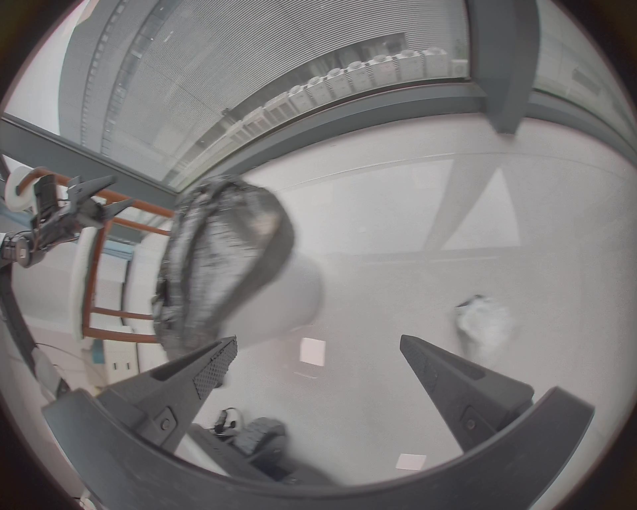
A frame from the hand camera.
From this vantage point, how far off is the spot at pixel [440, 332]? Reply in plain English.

Looking through the camera, the spot at pixel [440, 332] is about 24 cm away.

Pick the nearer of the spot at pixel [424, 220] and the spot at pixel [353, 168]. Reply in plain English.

In the depth comparison of the spot at pixel [424, 220] and the spot at pixel [353, 168], the closer one is the spot at pixel [424, 220].

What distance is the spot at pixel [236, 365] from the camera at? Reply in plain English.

The spot at pixel [236, 365] sits 43 cm from the camera.

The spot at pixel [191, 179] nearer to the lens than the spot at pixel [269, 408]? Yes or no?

No.

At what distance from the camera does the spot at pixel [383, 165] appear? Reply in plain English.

The range from the camera to the spot at pixel [383, 165] is 35 cm.

